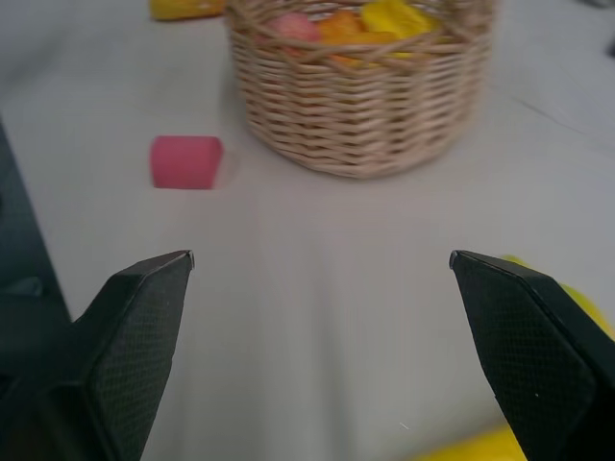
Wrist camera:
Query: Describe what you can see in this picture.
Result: A woven basket holding some colourful items stands on a pale surface, with a small block-like object lying near it. Some yellow things are partly visible at the lower right, and another yellowish item is cut off at the top. Two dark gripper fingers reach in from the left and right sides.
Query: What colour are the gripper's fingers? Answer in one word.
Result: Black
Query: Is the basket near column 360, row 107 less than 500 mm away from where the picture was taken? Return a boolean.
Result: true
